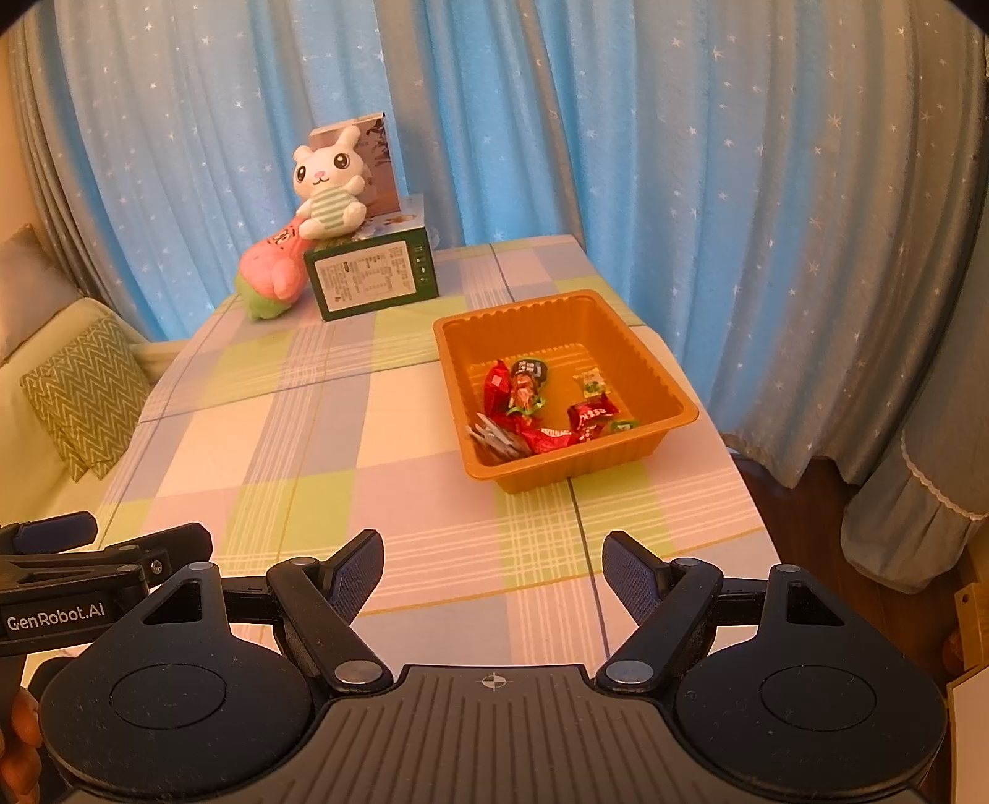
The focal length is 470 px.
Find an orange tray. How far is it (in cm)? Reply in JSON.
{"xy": [575, 333], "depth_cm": 59.1}
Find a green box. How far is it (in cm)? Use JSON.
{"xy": [379, 266], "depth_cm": 68.7}
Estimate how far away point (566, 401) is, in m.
0.52
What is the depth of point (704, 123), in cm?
69.4
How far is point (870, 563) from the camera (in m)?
0.94
